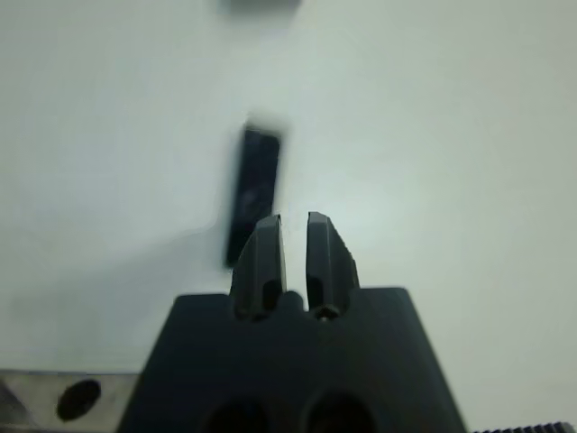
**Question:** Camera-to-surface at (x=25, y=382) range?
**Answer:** Close to 13.3 cm.

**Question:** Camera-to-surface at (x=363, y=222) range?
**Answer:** Close to 19.9 cm.

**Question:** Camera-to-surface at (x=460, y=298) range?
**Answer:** Close to 23.1 cm.

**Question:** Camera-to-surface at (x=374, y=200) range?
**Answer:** Close to 20.0 cm.

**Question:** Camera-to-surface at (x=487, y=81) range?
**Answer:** Close to 22.4 cm.

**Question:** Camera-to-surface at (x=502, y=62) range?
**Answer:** Close to 22.7 cm.

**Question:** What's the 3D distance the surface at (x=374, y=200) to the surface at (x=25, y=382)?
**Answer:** approx 23.4 cm

